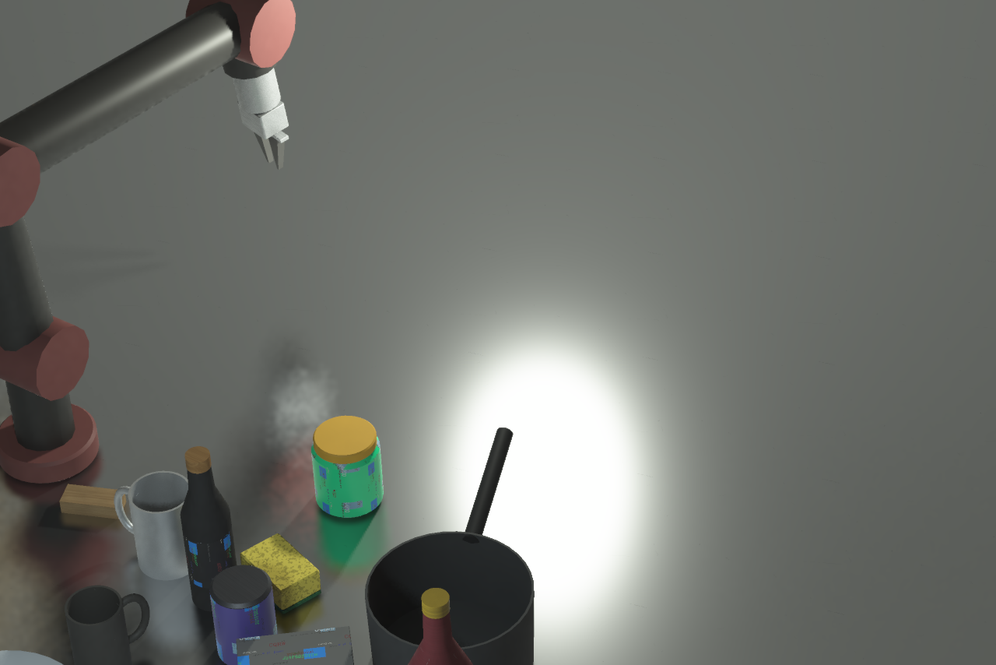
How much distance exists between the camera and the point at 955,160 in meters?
3.882

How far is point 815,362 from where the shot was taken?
3.517m

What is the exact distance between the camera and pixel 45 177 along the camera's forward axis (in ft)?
12.846

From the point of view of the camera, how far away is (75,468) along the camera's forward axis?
11.047ft

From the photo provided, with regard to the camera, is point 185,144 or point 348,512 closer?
point 348,512

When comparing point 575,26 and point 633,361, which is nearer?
point 633,361

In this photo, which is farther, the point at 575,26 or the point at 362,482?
the point at 575,26

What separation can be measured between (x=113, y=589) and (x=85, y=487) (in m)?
0.179

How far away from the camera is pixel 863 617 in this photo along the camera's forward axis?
123.34 inches

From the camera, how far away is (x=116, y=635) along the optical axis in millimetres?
3034

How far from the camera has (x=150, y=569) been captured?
3212 millimetres

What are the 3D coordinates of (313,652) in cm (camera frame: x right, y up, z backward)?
(-21.6, -37.5, -301.1)

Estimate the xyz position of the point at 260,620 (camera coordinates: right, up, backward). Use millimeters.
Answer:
(-282, -340, -3047)

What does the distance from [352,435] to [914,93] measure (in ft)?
4.075

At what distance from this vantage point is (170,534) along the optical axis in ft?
10.405

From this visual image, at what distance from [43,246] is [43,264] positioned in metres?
0.044

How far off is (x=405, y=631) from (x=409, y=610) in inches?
1.33
